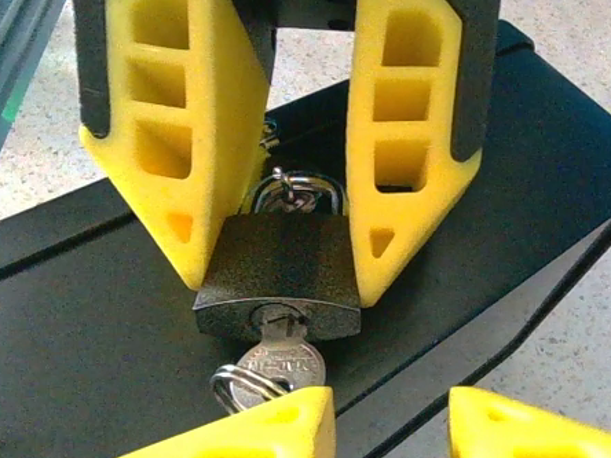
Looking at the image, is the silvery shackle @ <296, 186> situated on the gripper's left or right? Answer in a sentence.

To center on the silvery shackle @ <296, 186>, the arm must translate left.

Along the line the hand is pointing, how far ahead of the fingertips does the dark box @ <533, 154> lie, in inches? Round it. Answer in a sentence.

Counting only the direction the gripper points, the dark box @ <533, 154> is ahead of the jaw tips by 4 in.

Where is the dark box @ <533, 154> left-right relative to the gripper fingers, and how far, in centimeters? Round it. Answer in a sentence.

The side offset from the fingertips to the dark box @ <533, 154> works out to 5 cm right.

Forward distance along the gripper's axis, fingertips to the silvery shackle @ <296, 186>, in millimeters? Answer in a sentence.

The fingertips would come level with the silvery shackle @ <296, 186> after a forward move of 57 mm.

